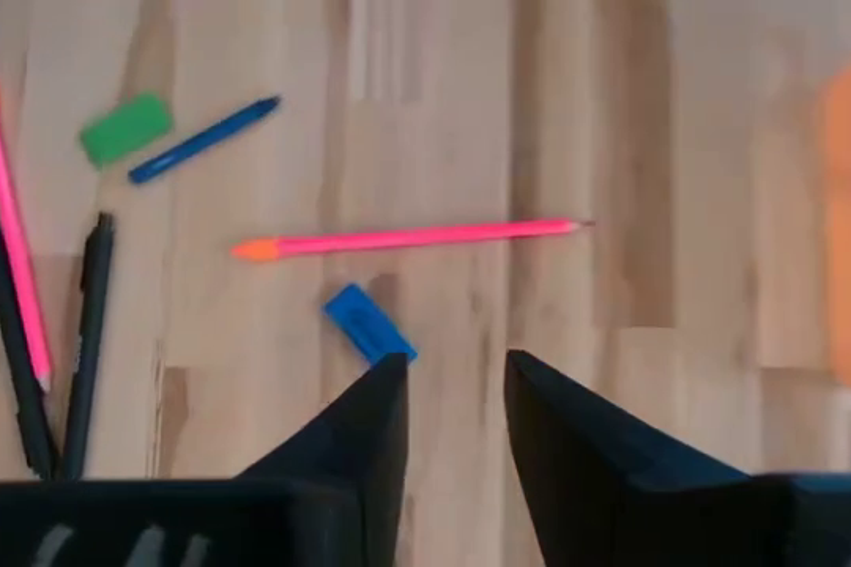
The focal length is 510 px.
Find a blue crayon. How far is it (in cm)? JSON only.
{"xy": [204, 140], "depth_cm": 26.9}
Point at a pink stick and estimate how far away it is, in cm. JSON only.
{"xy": [3, 205], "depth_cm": 26.7}
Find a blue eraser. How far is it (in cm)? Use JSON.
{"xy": [371, 322], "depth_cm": 26.1}
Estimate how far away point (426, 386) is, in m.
0.262
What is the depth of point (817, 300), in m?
0.265
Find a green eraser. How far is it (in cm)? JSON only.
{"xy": [126, 129], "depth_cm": 27.0}
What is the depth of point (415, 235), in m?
0.265
